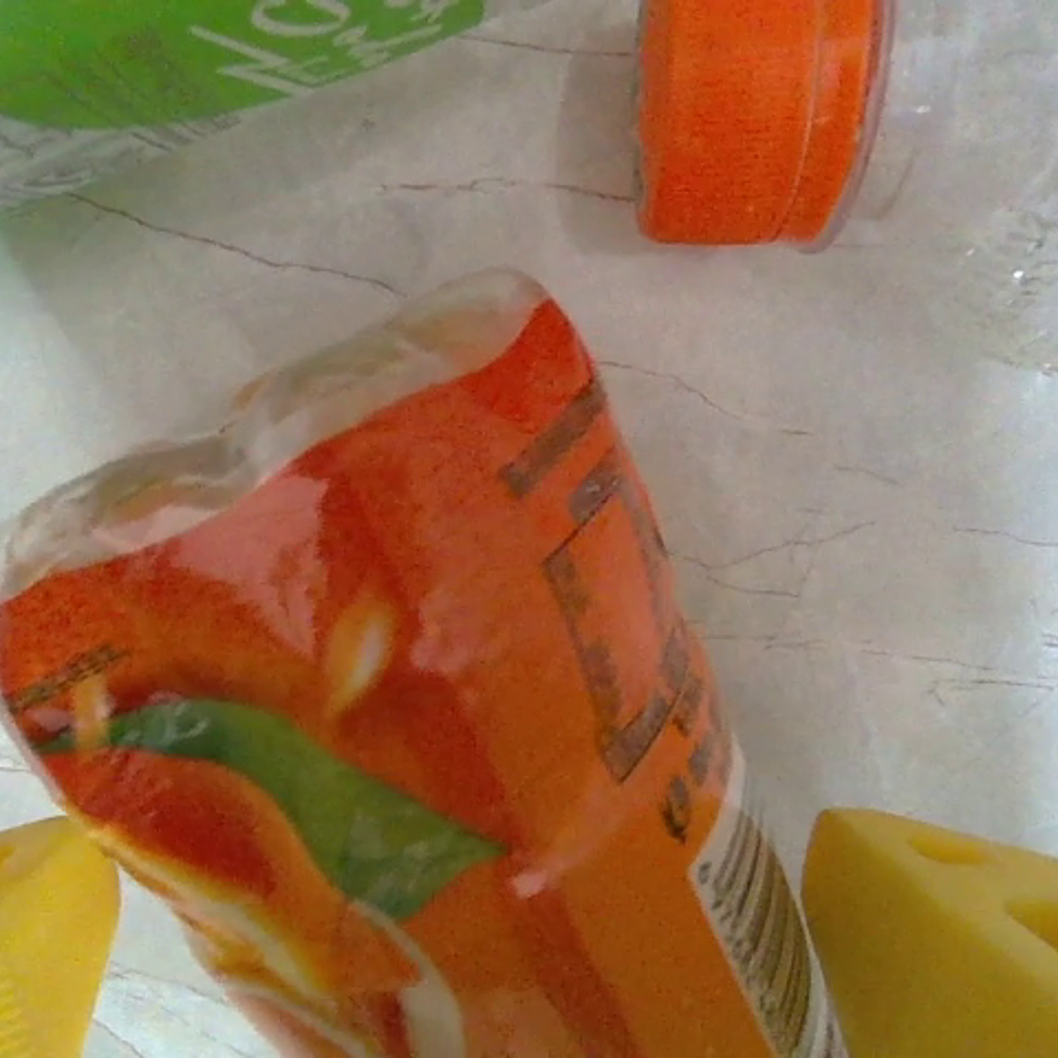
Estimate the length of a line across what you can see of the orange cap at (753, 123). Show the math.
Real size ≈ 2.1 cm
Endpoints: (640, 123), (876, 123)
Size in the image = 876 − 640 = 236 px
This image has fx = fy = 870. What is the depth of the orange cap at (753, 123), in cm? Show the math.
Distance from the camera = focal length × real size / size in the image = 870 × 2.1 / 236 = 7.7 cm
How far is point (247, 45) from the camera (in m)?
0.07
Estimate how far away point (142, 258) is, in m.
0.11
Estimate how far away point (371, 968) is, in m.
0.06
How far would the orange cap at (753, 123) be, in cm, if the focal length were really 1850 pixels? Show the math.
Distance from the camera = focal length × real size / size in the image = 1850 × 2.1 / 236 = 16.5 cm
